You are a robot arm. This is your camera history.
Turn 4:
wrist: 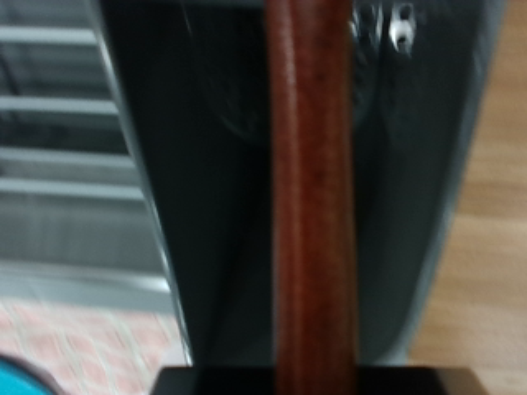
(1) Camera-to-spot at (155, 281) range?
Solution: 172 millimetres
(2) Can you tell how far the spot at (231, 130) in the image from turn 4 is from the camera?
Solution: 198 millimetres
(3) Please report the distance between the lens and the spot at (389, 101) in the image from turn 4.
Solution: 164 millimetres
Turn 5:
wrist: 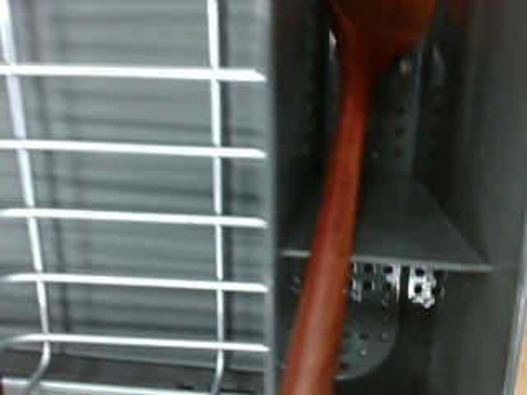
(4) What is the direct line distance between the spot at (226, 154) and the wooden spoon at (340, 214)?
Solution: 101 millimetres
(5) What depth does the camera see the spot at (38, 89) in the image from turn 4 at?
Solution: 231 millimetres
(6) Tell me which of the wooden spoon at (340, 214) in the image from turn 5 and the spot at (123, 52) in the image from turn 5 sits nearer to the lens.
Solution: the wooden spoon at (340, 214) in the image from turn 5
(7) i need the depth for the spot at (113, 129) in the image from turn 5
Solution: 226 millimetres
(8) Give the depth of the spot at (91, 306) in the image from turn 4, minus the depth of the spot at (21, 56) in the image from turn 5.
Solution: -34 millimetres
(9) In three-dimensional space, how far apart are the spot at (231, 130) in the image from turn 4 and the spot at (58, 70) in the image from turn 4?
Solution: 86 millimetres
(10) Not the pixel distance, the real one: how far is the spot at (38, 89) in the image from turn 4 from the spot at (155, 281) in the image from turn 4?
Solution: 118 millimetres
